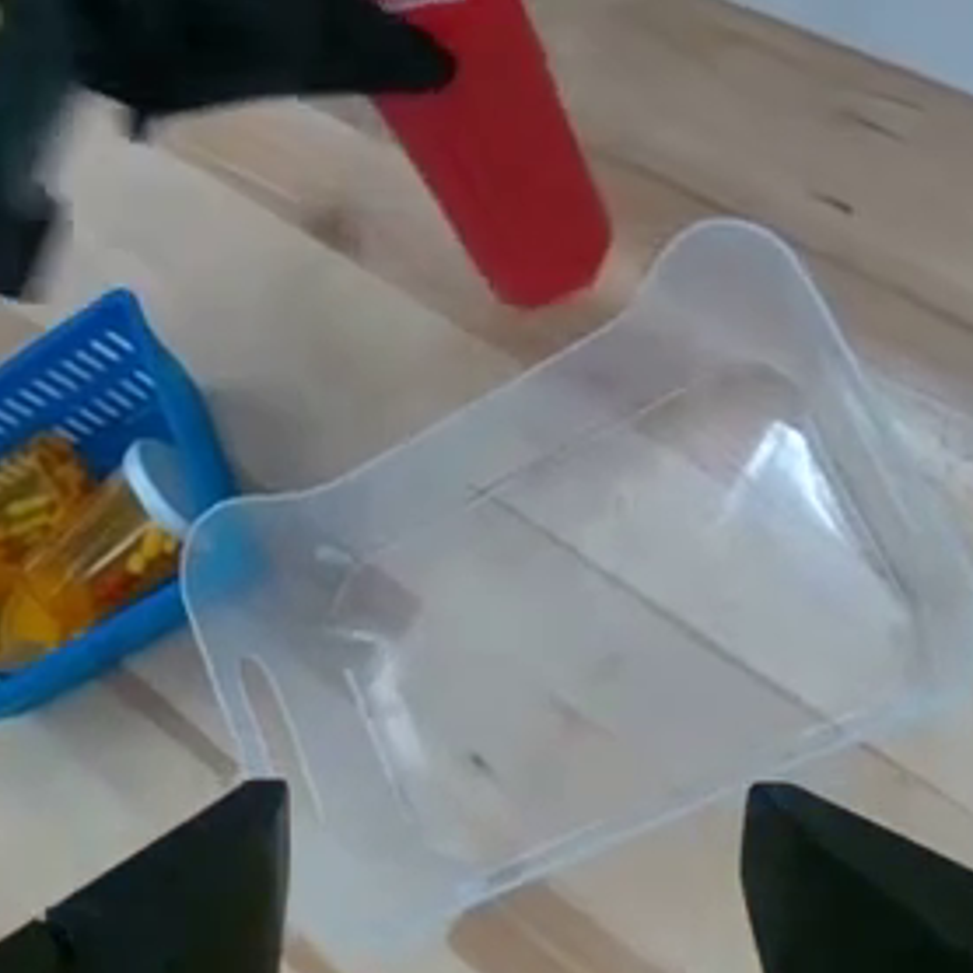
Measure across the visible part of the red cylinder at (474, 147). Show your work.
Actual span ≈ 4.5 cm
Opposite edges: (421, 168), (565, 112)
Apparent span = √((565 - 421)² + (168 - 112)²) = 155 px
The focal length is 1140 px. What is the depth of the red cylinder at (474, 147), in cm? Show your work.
Distance = focal length × actual span / apparent span = 1140 × 4.5 / 155 = 33.1 cm
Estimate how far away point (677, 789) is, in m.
0.359
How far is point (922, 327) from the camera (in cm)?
34.7
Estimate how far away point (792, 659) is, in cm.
35.0
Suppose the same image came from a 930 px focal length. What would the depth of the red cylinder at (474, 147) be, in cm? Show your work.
Distance = focal length × actual span / apparent span = 930 × 4.5 / 155 = 27.0 cm
